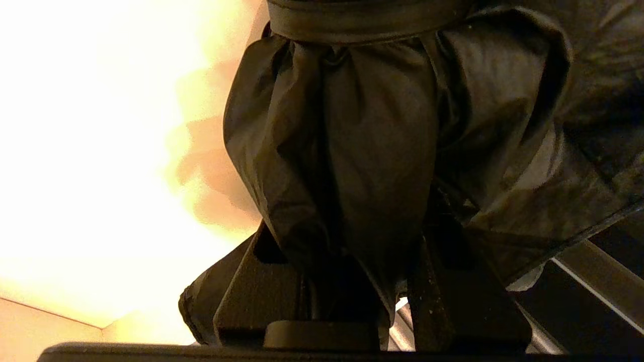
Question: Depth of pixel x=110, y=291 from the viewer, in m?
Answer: Roughly 0.330 meters

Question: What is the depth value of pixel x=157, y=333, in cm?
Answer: Roughly 35.7 centimeters

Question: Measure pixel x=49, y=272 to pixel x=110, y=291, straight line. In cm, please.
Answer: Roughly 6.7 centimeters

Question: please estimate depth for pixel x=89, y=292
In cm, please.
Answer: Roughly 31.7 centimeters

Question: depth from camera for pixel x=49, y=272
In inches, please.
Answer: Roughly 10.9 inches

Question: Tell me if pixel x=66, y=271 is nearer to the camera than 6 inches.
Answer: Nope

